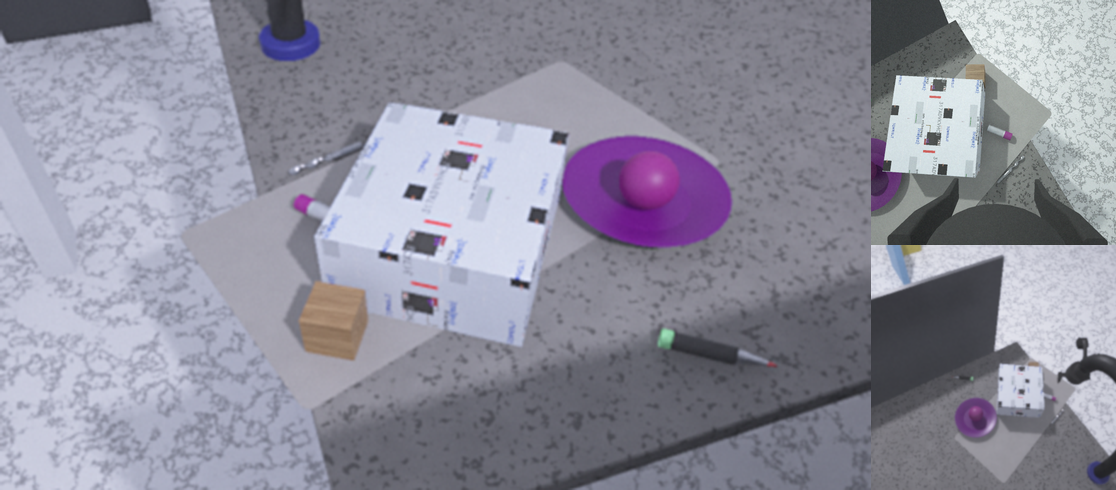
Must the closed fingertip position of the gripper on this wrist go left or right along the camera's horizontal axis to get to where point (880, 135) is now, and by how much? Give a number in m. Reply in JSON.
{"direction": "left", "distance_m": 0.330}

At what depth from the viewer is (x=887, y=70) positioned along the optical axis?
501mm

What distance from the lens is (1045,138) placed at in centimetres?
136.7

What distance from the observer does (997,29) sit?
59.15 inches

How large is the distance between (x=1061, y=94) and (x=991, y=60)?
688mm

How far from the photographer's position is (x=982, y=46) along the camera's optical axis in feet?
4.87

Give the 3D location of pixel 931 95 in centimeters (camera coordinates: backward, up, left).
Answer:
(-38.3, 6.3, 14.6)

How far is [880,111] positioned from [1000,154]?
1.235 feet

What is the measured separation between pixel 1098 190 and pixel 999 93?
1323 mm

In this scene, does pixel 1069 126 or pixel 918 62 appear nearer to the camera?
pixel 918 62

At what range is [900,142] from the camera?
0.37 metres

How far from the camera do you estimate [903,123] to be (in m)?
0.38

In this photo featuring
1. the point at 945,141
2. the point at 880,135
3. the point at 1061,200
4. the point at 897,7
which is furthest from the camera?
the point at 897,7

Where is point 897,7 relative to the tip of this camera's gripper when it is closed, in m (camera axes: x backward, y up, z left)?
(-0.452, 0.493, 0.362)

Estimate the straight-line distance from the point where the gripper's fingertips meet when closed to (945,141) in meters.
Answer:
0.24

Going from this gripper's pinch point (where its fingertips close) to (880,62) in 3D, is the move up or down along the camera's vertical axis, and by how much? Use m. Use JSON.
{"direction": "up", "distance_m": 0.248}

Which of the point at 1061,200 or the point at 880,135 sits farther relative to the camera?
the point at 880,135

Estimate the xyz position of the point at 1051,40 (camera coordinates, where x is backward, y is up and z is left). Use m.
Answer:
(-1.480, 0.746, -0.528)

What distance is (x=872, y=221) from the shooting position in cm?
44.4

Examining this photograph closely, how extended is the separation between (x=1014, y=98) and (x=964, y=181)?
27.5 centimetres

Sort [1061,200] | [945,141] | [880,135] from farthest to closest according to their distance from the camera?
[880,135] > [1061,200] > [945,141]

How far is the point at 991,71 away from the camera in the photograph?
49.3 cm

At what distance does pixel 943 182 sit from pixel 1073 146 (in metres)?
1.21

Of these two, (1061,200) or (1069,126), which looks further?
(1069,126)

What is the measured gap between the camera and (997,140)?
1.531 feet

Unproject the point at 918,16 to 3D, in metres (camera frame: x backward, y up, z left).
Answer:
(-0.689, 0.445, 0.314)

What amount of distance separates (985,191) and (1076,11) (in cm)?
180.0
